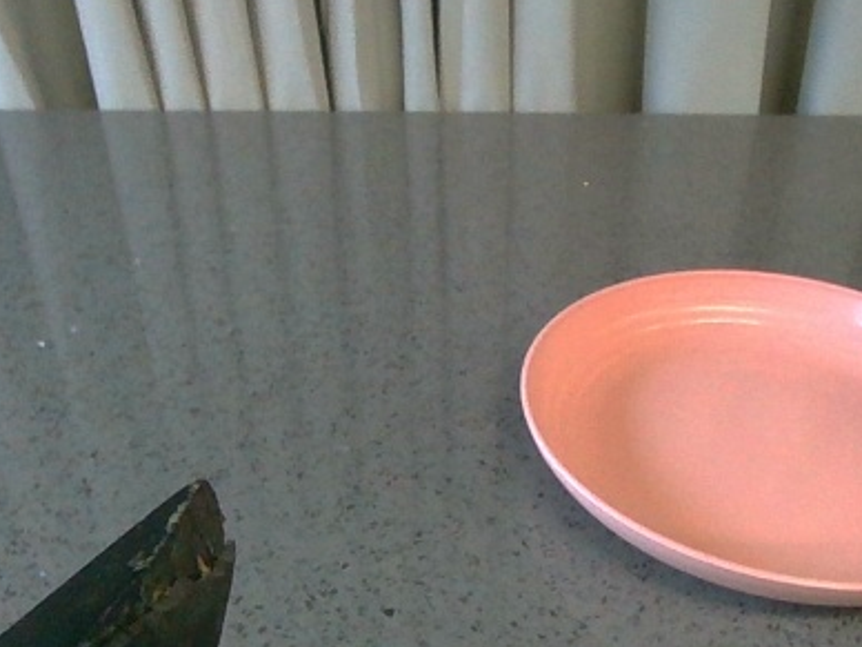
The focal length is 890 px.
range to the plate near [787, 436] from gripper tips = 27.3 cm
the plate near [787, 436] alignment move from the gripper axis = right by 10.7 cm; down by 15.1 cm
